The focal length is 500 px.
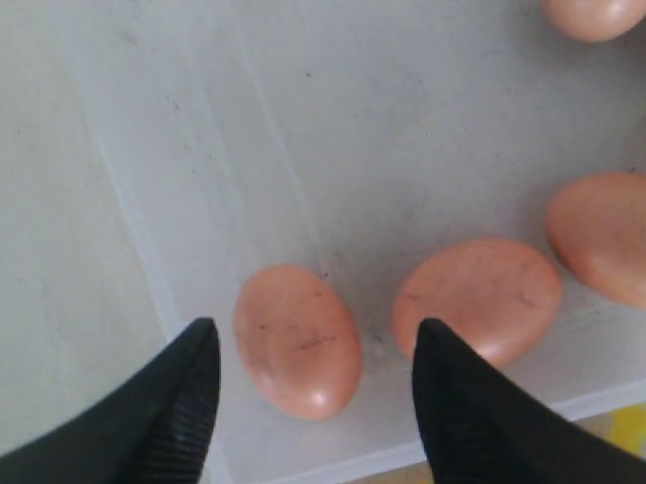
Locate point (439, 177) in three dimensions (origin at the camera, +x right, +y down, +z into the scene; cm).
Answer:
(4.8, -1.8, 20.2)

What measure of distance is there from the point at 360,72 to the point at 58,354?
18.5 centimetres

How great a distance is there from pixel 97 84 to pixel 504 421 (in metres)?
0.222

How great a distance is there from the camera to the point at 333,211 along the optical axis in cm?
21.0

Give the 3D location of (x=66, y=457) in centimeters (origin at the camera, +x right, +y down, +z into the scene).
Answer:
(-3.3, 3.0, 6.4)

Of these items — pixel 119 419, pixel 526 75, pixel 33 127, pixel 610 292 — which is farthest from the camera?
pixel 33 127

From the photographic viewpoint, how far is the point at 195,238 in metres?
0.220

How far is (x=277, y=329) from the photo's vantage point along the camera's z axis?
16.8 cm

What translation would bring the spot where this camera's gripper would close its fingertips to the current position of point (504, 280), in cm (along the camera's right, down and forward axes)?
(5.8, -1.3, 3.7)

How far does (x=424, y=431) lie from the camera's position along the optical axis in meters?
0.110

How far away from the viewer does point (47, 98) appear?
9.19 inches

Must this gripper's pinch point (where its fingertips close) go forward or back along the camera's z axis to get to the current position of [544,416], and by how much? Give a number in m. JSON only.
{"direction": "back", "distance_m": 0.042}

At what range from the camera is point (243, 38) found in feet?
0.712

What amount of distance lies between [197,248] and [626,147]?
0.177 m

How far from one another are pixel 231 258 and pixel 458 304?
0.102 m

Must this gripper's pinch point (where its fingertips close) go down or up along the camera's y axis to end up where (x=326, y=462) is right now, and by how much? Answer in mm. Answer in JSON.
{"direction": "down", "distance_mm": 69}

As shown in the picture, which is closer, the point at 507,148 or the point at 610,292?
the point at 610,292

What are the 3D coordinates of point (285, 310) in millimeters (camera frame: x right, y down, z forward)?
(-12, 30, 167)

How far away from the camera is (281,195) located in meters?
0.214

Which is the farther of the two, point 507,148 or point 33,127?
point 33,127

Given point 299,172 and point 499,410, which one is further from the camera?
point 299,172

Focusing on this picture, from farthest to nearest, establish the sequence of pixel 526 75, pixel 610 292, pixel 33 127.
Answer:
1. pixel 33 127
2. pixel 526 75
3. pixel 610 292

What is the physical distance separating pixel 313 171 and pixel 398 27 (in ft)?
0.224

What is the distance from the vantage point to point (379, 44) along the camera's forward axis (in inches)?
8.14

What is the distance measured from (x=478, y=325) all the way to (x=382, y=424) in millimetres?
75

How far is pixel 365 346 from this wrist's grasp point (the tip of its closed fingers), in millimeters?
92

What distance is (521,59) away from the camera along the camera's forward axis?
0.197 metres
